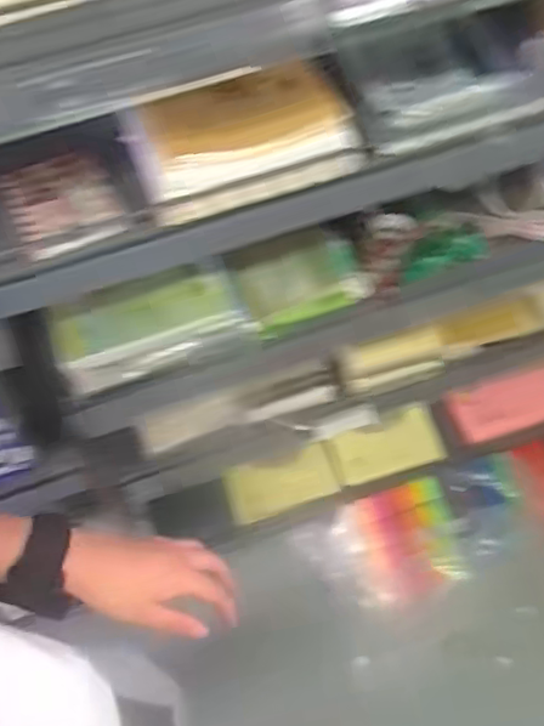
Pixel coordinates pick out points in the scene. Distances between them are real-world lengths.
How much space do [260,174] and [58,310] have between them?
29.8 cm

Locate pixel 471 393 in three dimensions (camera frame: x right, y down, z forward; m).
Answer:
(0.371, 0.058, 1.349)

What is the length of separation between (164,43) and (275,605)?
108.5 centimetres

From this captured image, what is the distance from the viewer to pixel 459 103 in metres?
0.713

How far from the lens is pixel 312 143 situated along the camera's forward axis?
2.228 ft

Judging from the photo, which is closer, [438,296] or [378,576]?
[438,296]

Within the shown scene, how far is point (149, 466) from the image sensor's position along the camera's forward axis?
1084 millimetres

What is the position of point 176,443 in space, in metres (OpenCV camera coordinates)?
(-0.143, 0.122, 1.096)

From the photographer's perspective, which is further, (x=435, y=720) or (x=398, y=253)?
(x=435, y=720)

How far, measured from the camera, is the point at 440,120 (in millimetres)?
716

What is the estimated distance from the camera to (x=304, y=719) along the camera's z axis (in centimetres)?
128.4

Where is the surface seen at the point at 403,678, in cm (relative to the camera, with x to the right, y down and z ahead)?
(24.1, 57.7, 130.0)

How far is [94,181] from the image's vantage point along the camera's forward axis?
70.1 centimetres

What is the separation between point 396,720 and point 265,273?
858 millimetres

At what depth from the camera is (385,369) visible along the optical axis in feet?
3.659

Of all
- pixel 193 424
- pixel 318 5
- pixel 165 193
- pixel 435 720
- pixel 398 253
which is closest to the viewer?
pixel 318 5

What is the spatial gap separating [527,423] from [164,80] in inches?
41.75

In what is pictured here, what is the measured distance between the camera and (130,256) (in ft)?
2.223

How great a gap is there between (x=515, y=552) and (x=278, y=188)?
89.4cm

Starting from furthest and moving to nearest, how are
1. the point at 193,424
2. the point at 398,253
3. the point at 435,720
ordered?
the point at 435,720 → the point at 193,424 → the point at 398,253

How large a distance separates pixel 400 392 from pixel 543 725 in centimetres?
65.9

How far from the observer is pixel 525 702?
1266mm

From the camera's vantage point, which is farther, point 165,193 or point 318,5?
point 165,193
